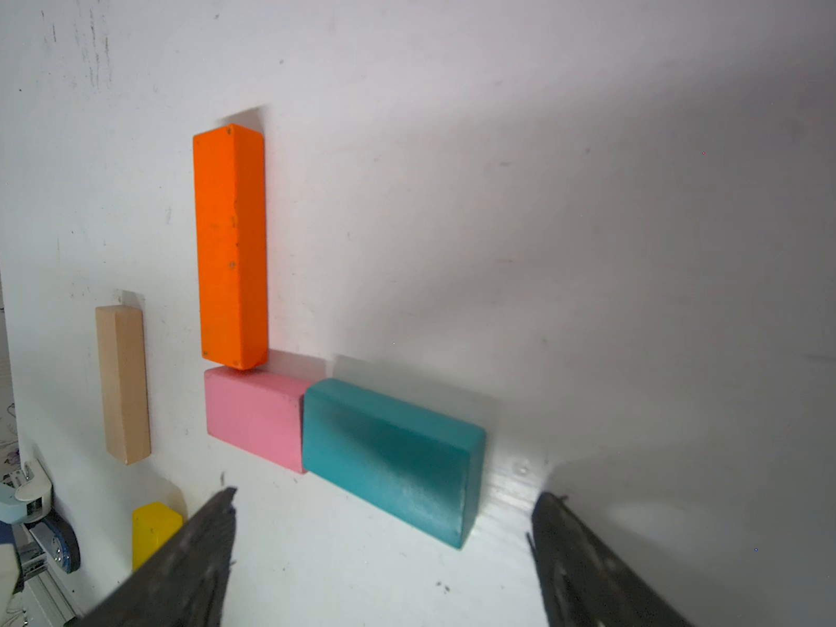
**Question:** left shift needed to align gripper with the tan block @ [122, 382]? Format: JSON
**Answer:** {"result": true}

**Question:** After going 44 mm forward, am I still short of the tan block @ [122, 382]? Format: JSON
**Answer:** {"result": true}

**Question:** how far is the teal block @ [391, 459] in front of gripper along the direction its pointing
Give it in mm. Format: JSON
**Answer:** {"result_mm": 14}

